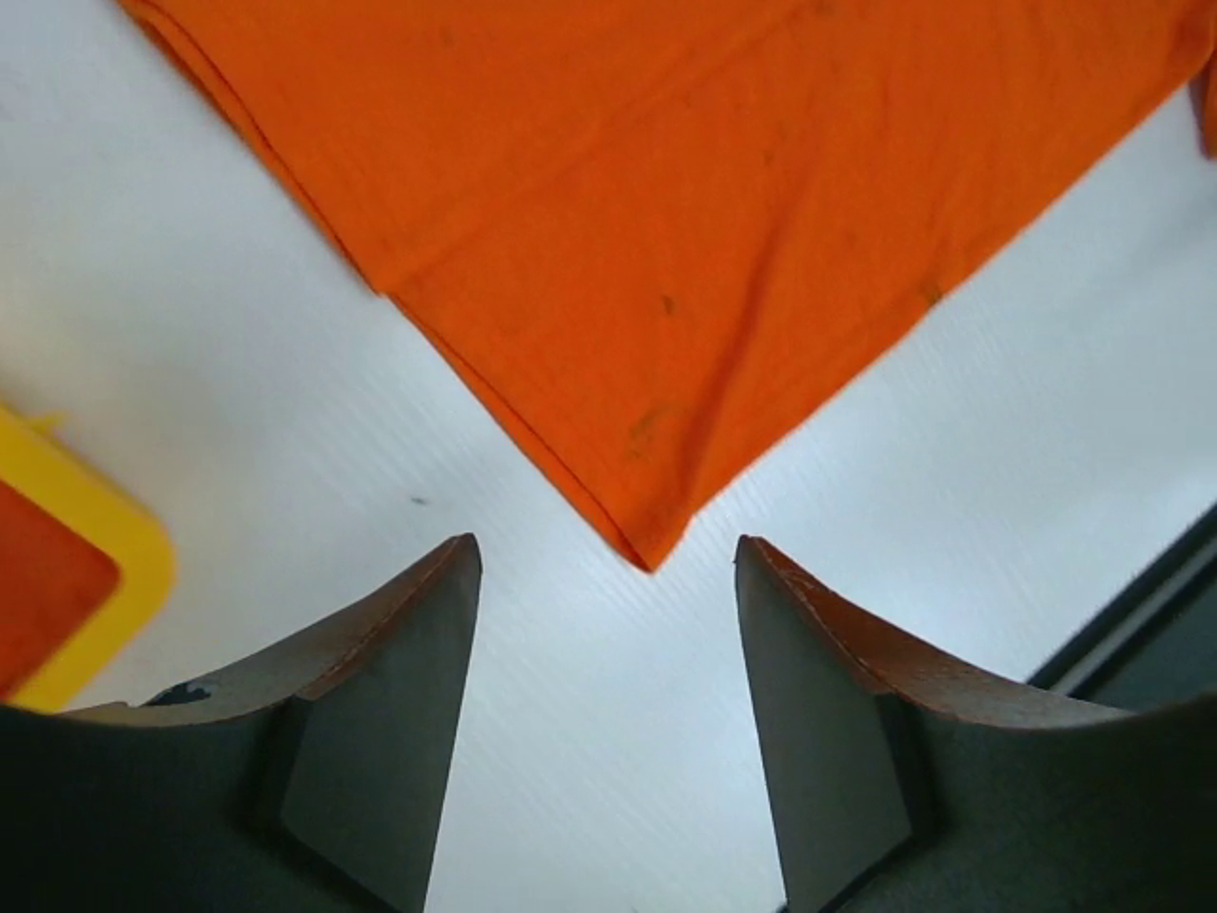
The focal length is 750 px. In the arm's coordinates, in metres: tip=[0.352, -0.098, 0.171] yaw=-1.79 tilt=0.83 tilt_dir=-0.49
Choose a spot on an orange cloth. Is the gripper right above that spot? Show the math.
Orange cloth: pixel (656, 219)
Spot straight below the gripper: (501, 478)
Error right in the picture ≈ 0.061 m
Error up in the picture ≈ 0.102 m
Picture right, in the arm's axes = (cos(yaw), sin(yaw)) = (cos(-1.79), sin(-1.79)) = (-0.217, -0.976)
Picture up, in the arm's axes = (-sin(yaw), cos(yaw)) = (0.976, -0.217)
Move = error right * picture right + error up * picture up = 0.061 * (-0.217, -0.976) + 0.102 * (0.976, -0.217) = (0.086, -0.082) m
Goal = tip + move = (0.352, -0.098) + (0.086, -0.082) = (0.438, -0.180) m
Distance to move = sqrt(0.086^2 + (-0.082)^2) = 0.119 m
Lined up (within 0.02 m)? 0.119 >= 0.02, so no
